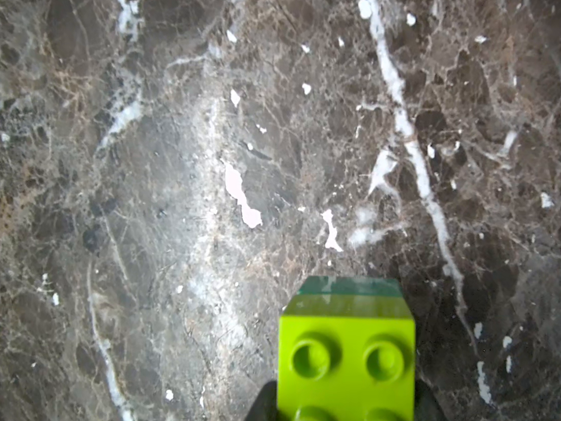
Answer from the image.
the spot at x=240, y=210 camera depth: 0.167 meters.
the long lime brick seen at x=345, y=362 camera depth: 0.077 meters.
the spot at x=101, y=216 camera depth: 0.185 meters.
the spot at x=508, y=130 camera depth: 0.133 meters.
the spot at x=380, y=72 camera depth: 0.146 meters.
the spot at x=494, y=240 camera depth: 0.137 meters.
